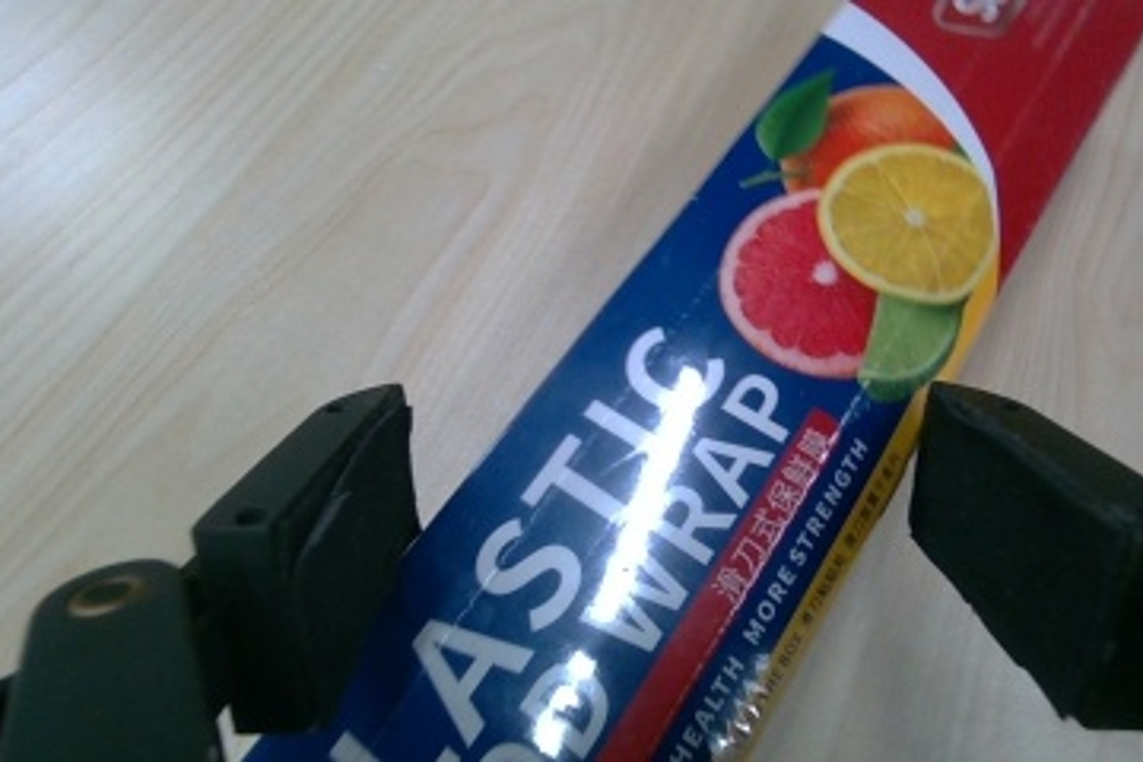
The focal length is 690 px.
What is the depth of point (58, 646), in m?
0.053
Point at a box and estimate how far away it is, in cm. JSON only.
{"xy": [633, 560], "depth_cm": 8.0}
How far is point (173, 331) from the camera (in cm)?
15.8
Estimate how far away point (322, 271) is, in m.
0.165
